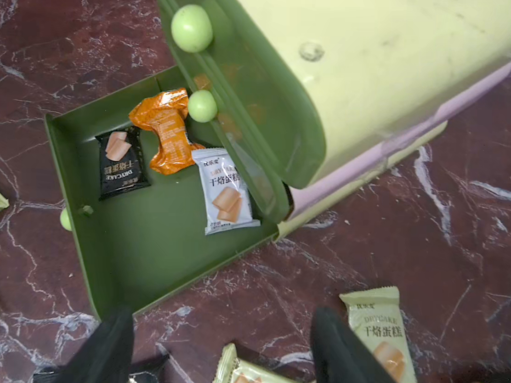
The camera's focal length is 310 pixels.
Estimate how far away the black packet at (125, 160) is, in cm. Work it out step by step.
Actual size ≈ 4.6 cm
Opposite edges: (99, 166), (142, 157)
Size in pixels = √((142 - 99)² + (166 - 157)²) = 44 px
Depth = focal length × actual size / size in pixels = 310 × 4.6 / 44 = 32.4 cm
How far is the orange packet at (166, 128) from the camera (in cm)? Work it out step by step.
Actual size ≈ 8.5 cm
Opposite edges: (154, 96), (182, 168)
Size in pixels = √((182 - 154)² + (168 - 96)²) = 77 px
Depth = focal length × actual size / size in pixels = 310 × 8.5 / 77 = 34.2 cm
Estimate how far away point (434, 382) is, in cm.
26.1
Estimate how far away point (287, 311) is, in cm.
28.6
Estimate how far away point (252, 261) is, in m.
0.305
